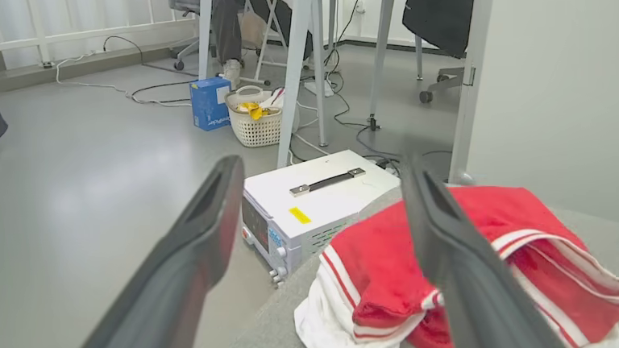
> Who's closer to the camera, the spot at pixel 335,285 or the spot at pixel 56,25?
the spot at pixel 335,285
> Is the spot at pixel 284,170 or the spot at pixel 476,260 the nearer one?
the spot at pixel 476,260
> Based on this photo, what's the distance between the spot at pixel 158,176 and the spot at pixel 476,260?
about 1.26 metres
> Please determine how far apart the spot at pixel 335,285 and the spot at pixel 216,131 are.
about 1.30 metres
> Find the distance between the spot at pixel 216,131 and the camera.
about 1.52 metres
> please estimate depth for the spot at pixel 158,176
about 1.24 metres
